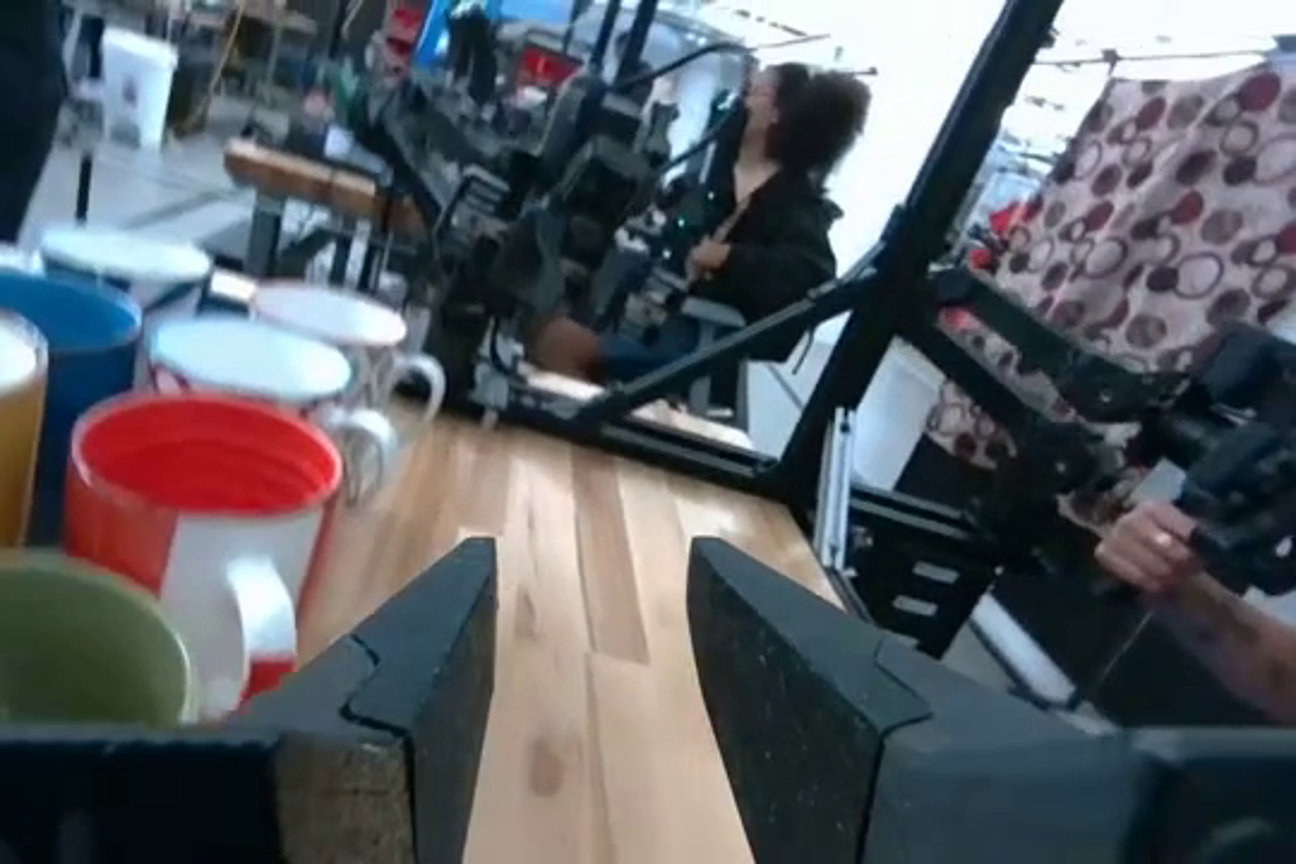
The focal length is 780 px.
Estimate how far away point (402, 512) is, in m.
0.549
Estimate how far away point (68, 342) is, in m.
0.338
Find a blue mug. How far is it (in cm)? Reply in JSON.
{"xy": [87, 320], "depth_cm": 34.6}
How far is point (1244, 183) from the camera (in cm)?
186.3
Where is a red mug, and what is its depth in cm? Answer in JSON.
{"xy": [205, 476], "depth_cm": 28.2}
